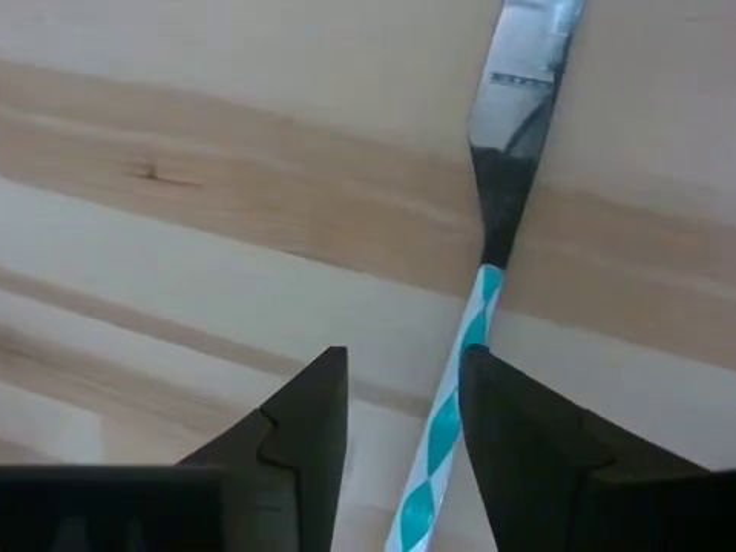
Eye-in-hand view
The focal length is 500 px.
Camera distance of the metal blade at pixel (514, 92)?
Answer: approx. 12.3 cm
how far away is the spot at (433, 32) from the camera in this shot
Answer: approx. 12.1 cm
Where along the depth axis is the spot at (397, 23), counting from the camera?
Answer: approx. 12.2 cm
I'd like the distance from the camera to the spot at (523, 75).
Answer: approx. 12.1 cm
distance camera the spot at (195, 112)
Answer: approx. 14.1 cm
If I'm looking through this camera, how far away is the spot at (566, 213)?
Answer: approx. 13.2 cm
